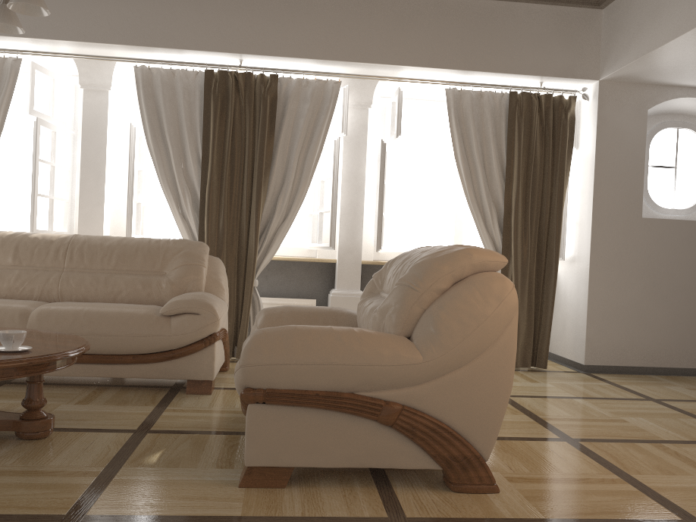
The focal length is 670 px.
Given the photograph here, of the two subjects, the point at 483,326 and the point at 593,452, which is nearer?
the point at 483,326

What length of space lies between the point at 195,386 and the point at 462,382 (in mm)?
1954

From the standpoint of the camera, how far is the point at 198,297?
3.92 m

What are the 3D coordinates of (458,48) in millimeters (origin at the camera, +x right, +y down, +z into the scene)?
(846, -1634, 5175)

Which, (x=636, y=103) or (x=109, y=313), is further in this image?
(x=636, y=103)

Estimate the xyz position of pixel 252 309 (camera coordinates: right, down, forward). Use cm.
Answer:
(-74, 38, 522)

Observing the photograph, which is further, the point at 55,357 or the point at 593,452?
the point at 593,452

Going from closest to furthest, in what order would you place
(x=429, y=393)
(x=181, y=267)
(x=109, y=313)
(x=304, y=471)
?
(x=429, y=393), (x=304, y=471), (x=109, y=313), (x=181, y=267)

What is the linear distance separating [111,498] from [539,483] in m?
1.55

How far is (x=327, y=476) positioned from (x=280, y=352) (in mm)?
545

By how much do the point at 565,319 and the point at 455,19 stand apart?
2.61 meters

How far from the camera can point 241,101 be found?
202 inches

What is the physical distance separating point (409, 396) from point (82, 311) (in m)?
2.23

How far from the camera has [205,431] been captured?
3.07 m

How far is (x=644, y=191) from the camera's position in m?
5.56

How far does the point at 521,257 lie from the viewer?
5.29 meters

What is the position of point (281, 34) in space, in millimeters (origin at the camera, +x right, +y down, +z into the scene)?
(-496, -1694, 5044)

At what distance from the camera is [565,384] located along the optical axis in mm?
4722

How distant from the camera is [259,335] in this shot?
2.40 metres

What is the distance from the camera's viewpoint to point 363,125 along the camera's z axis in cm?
565

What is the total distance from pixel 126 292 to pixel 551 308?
10.5 ft

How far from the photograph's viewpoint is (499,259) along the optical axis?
2.59 m

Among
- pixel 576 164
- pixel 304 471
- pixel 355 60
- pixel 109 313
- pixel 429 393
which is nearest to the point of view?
pixel 429 393
